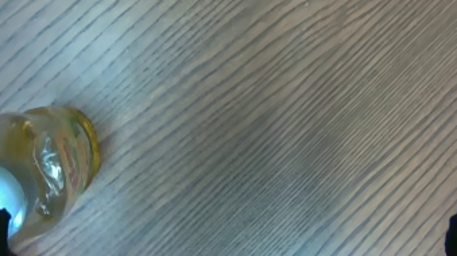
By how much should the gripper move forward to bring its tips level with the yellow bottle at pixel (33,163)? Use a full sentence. Along the tool axis, the yellow bottle at pixel (33,163) sits beyond the tool tip by 3 in.
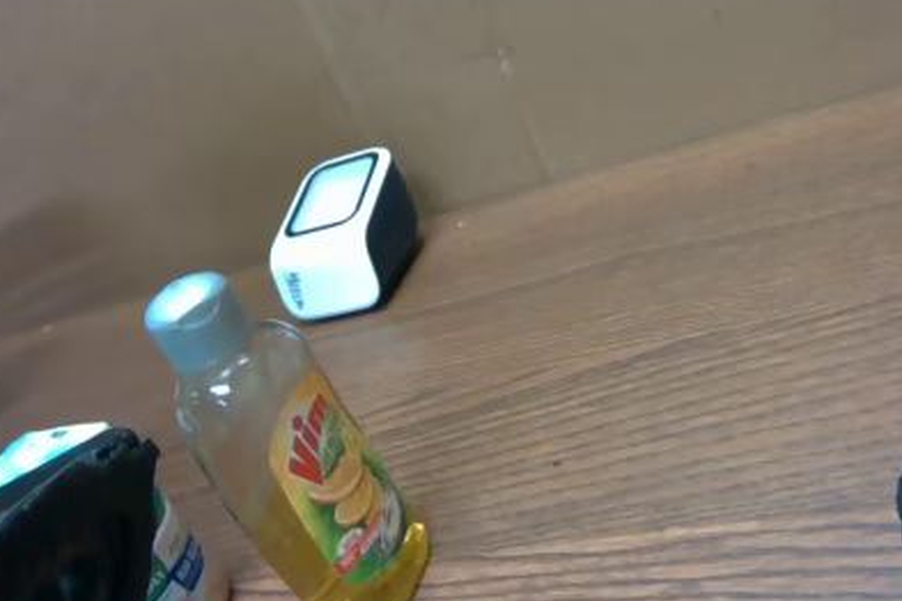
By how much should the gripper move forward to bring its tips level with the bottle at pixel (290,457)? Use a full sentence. Along the tool axis, the bottle at pixel (290,457) sits beyond the tool tip by 6 in.
